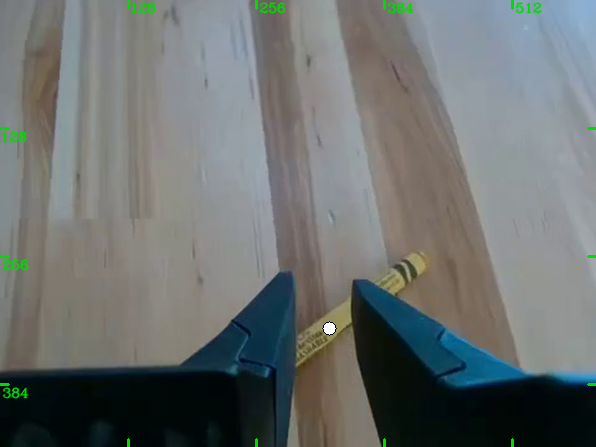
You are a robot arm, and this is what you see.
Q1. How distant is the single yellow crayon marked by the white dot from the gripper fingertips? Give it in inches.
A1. 1.8 inches

